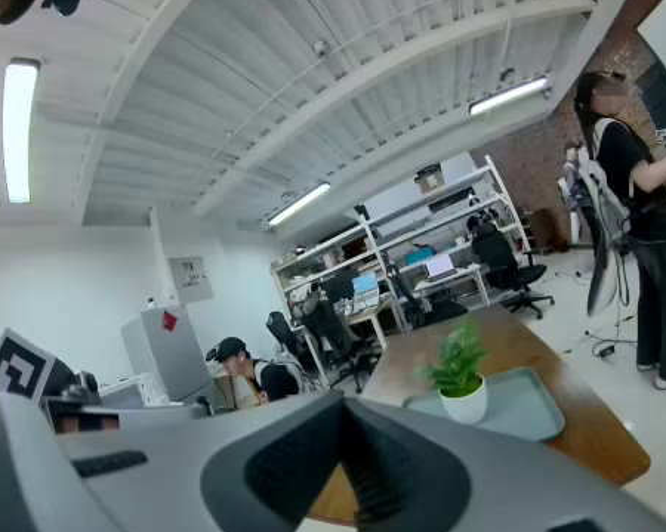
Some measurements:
[request] In terms of depth, which comes first from the camera: the flower at 461,376 or pixel 533,176? Return JSON.
[reply] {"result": "flower at 461,376"}
[request] Depth of pixel 138,297 from the viewer, in m? Round it. Return JSON.
[reply] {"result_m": 2.0}
[request] Work out how far pixel 515,158 is from the flower at 461,376. (in m) Round it. Return JSON.
[reply] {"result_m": 6.0}
[request] How far is pixel 515,158 from me, looking through this camera, in m? Round it. Return JSON.
[reply] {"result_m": 4.0}
[request] Give the depth of pixel 307,71 relative to the camera. (in m) Round it. Return JSON.
[reply] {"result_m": 1.6}
[request] If you measured straight from pixel 307,71 to pixel 517,268 with a ruler, what would you get, in m? Round it. Return JSON.
[reply] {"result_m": 3.0}
[request] Pixel 197,186 nearer to the lens than pixel 517,268? Return JSON.
[reply] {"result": false}
[request] What distance separates pixel 216,339 from the camera, in m? Round it. Return JSON.
[reply] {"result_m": 2.5}
